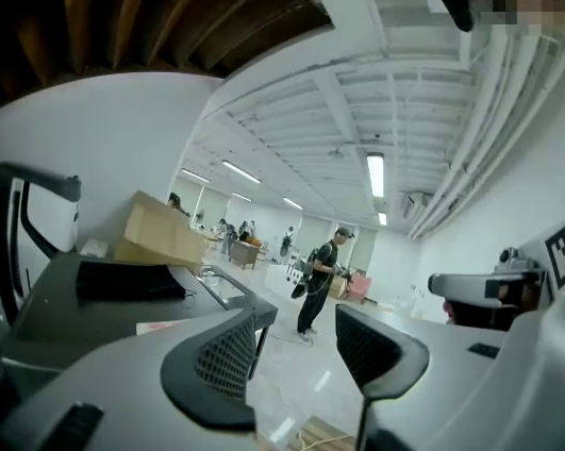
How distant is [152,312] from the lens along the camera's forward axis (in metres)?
0.337

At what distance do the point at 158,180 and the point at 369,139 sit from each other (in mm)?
2401

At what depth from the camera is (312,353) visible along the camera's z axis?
180.1 centimetres

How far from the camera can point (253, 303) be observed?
118.1cm

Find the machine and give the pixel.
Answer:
[127,281]

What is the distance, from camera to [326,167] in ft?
9.460

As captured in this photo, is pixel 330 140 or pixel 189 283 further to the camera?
pixel 330 140

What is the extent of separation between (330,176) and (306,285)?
2.215 m

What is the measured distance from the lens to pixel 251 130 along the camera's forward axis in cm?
243.4

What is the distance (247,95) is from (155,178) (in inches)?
46.47

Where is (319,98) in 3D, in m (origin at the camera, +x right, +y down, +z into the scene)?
(0.374, -1.356, 1.425)

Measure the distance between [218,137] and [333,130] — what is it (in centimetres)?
221.4

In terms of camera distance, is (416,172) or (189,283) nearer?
(189,283)

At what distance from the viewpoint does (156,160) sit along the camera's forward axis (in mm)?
1201

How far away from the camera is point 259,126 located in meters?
2.259

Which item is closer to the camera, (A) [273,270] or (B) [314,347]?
(B) [314,347]

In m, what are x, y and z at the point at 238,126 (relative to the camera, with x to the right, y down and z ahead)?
(-0.706, -1.581, 2.302)

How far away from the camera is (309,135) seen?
2.143 metres
